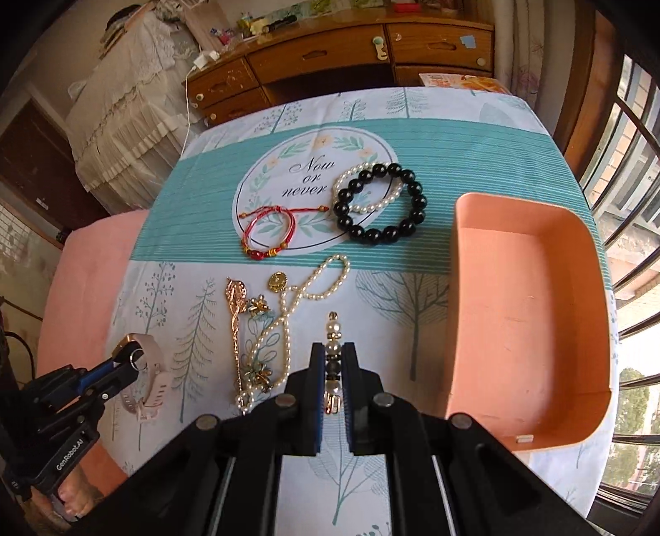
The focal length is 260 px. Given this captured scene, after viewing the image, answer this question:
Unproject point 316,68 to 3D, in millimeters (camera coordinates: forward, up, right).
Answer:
(692, 705, -50)

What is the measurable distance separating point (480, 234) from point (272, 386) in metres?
0.221

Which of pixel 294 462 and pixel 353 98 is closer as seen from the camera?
pixel 294 462

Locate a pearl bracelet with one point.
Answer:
[364, 189]

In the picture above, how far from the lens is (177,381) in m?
0.219

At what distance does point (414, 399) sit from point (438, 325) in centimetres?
5.9

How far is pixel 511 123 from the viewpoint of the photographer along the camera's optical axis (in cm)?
24.6

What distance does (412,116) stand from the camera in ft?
0.958

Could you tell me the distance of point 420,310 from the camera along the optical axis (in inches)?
7.34

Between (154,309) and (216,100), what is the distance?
3.263 feet

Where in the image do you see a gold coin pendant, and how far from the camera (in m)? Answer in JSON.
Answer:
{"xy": [277, 282], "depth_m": 0.229}

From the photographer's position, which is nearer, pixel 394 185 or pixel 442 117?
pixel 394 185

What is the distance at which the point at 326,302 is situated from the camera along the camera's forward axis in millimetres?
211

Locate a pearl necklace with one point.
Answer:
(289, 305)

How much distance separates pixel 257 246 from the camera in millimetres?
261

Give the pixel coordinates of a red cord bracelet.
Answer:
(268,230)

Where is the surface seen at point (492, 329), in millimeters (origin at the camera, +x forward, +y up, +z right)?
(161, -44, 124)

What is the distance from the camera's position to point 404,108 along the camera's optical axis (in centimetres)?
30.4

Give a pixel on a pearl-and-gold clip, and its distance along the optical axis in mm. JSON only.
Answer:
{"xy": [333, 330], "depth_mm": 131}

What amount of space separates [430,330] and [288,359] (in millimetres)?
115

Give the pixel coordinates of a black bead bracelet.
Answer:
[381,205]

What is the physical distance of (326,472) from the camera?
149 millimetres

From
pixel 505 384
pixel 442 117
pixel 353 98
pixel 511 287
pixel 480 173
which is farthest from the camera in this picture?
pixel 353 98
